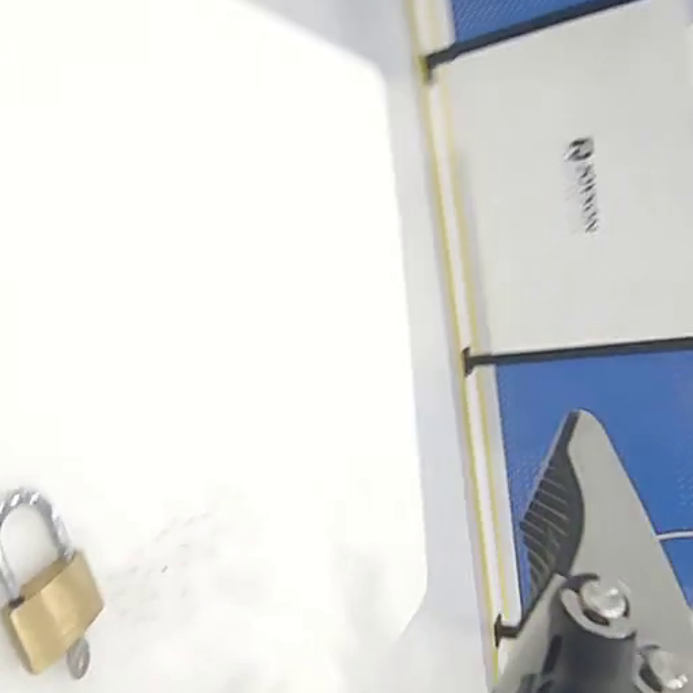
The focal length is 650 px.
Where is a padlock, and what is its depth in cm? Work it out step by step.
Location: (46, 613)
Endpoints: (4, 602), (88, 566)
Size in the image = √((88 - 4)² + (602 - 566)²) = 91 px
Actual size ≈ 4.0 cm
Distance from the camera = focal length · actual size / size in the image = 650 · 4.0 / 91 = 28.6 cm
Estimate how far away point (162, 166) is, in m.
0.376
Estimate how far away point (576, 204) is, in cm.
284.6
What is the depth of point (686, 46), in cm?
246.9
